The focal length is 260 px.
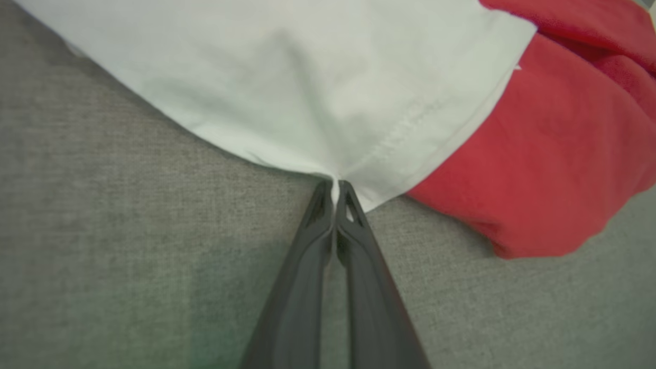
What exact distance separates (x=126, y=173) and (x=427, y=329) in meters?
0.112

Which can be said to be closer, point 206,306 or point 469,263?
point 206,306

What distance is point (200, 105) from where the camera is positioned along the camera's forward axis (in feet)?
0.264

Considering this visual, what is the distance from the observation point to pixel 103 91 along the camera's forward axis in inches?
3.01

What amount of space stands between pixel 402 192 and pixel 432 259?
0.028 meters

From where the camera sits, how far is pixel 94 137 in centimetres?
7.4

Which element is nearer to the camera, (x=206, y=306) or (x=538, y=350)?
(x=206, y=306)

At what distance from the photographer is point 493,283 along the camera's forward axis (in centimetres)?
10.5

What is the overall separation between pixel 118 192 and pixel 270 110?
51 millimetres

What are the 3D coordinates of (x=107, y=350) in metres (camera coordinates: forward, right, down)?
(0.067, -0.059, 0.045)

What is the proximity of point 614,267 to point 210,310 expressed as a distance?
0.193 meters

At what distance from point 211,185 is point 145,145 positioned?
2.3 cm

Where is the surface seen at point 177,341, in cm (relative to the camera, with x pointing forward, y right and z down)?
(7.2, -4.2, 4.4)

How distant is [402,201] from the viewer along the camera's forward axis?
0.098 metres

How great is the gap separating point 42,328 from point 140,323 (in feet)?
0.080

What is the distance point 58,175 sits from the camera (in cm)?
6.9

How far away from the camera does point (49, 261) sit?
0.066 m

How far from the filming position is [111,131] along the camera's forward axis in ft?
0.246

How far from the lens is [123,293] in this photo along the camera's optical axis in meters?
0.070

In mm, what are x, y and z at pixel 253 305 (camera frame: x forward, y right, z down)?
(78, -22, 36)

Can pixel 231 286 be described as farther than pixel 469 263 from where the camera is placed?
No
